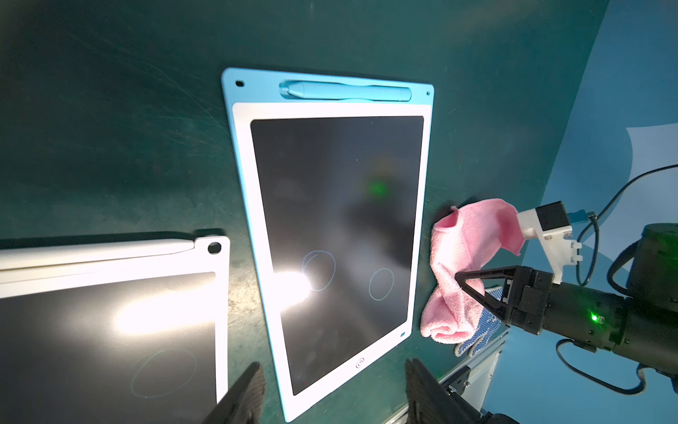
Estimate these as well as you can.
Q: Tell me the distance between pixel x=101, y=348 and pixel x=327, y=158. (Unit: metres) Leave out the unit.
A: 0.176
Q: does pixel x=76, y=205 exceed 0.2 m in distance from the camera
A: No
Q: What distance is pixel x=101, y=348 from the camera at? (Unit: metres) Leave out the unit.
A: 0.134
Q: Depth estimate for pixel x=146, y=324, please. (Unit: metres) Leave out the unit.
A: 0.143
